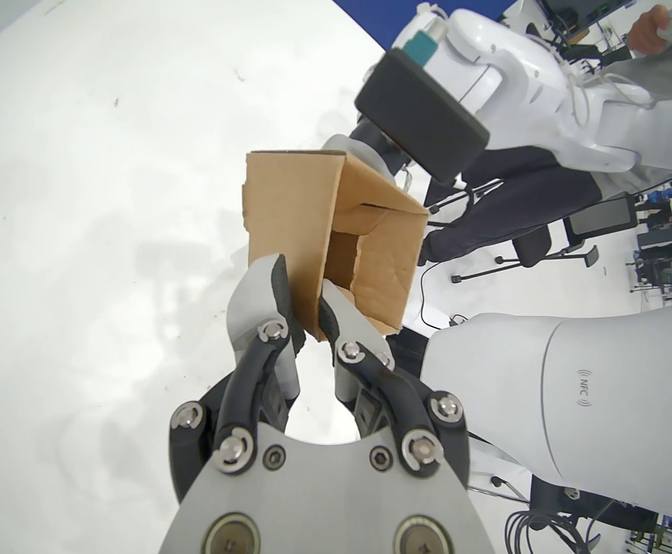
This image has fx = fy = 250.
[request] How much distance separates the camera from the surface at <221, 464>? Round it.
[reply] 5 cm
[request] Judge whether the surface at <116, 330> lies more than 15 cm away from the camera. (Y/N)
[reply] Y
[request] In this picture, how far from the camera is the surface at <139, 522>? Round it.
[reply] 23 cm
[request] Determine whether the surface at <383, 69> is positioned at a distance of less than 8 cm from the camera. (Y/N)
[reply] N
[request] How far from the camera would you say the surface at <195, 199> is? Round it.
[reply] 29 cm
